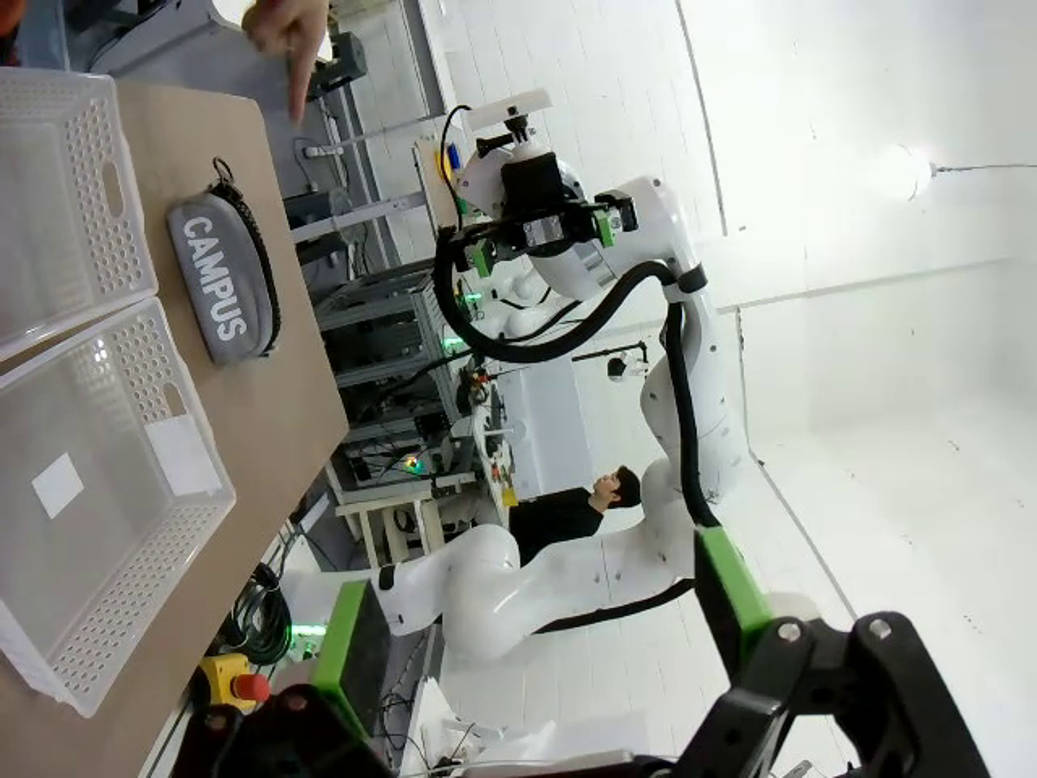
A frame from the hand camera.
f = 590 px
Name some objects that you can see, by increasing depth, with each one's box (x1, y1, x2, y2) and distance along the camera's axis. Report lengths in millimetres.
1. white plastic basket: [0, 68, 157, 360]; 414 mm
2. white plastic basket: [0, 298, 235, 716]; 437 mm
3. red emergency stop button: [230, 674, 271, 702]; 623 mm

